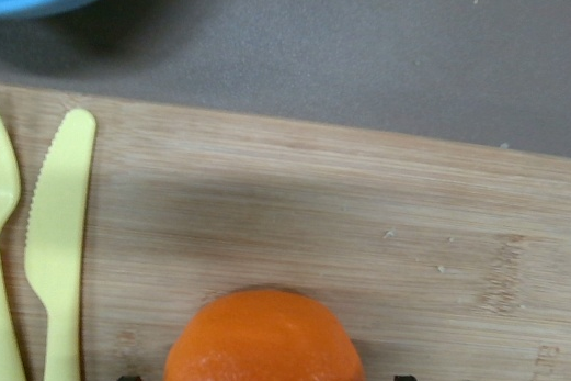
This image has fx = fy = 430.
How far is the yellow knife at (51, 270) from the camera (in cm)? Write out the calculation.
Physical size ≈ 2.2 cm
Endpoints: (24, 269), (81, 272)
Size in the image = √((81 - 24)² + (272 - 269)²) = 57 px
Depth = focal length · physical size / size in the image = 430 · 2.2 / 57 = 16.6 cm
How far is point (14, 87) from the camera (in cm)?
15.7
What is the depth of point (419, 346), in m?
0.190
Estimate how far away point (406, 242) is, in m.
0.180
